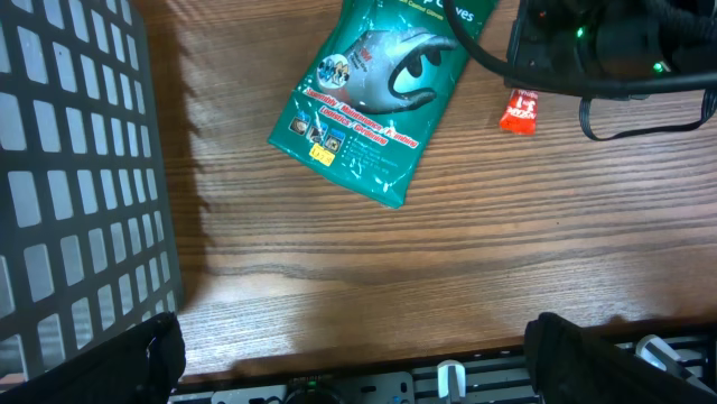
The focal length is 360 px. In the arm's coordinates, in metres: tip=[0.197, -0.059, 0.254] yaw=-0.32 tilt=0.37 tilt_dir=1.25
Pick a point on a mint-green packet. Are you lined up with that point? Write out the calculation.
Mint-green packet: pixel (360, 118)
Spot straight below the gripper: (358, 213)
Error right in the image ~ 0.000 m
Error up in the image ~ 0.091 m
Image right, in the arm's axes = (cos(yaw), sin(yaw)) = (cos(-0.32), sin(-0.32)) = (0.949, -0.315)
Image up, in the arm's axes = (-sin(yaw), cos(yaw)) = (0.315, 0.949)
Move = error right * image right + error up * image up = 0.000 * (0.949, -0.315) + 0.091 * (0.315, 0.949) = (0.029, 0.086) m
New position = tip + move = (0.197, -0.059) + (0.029, 0.086) = (0.226, 0.027) m
Length of the move = sqrt(0.029**2 + 0.086**2) = 0.091 m
Lined up (within 0.02 m)? 0.091 >= 0.02, so no
